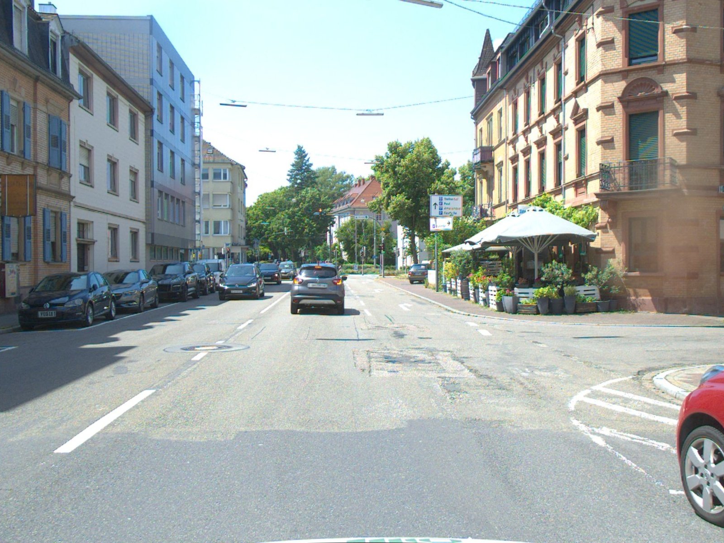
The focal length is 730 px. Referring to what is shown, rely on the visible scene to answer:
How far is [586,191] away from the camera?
27.5 m

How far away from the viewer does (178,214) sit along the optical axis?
49.1 m

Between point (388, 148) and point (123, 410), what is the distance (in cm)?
6055

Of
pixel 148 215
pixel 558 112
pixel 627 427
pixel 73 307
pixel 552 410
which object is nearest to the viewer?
pixel 627 427

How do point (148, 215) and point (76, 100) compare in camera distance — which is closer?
point (76, 100)

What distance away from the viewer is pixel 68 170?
28869 millimetres

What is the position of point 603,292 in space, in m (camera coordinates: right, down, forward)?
(8.60, 0.73, 25.97)

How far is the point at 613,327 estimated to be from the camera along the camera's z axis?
19.3 meters

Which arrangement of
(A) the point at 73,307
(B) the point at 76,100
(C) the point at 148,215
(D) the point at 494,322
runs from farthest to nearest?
(C) the point at 148,215, (B) the point at 76,100, (D) the point at 494,322, (A) the point at 73,307

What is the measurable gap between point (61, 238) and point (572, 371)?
2246cm

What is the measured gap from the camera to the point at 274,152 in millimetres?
55510

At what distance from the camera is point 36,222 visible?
2584 cm

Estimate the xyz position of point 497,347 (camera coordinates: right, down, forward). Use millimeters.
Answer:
(2704, 1442, 14519)

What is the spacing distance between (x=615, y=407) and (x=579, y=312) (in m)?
17.0

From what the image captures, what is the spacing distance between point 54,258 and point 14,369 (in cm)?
1752

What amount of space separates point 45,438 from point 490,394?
5051 mm

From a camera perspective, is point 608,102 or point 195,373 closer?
point 195,373

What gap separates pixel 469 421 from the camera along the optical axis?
7.37 metres

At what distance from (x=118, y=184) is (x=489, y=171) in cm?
2173

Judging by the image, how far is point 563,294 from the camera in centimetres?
2533

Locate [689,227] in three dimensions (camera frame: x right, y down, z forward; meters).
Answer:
(10.96, -1.40, 24.37)

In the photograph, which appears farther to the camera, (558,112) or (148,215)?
(148,215)

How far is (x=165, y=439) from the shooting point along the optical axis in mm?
6579
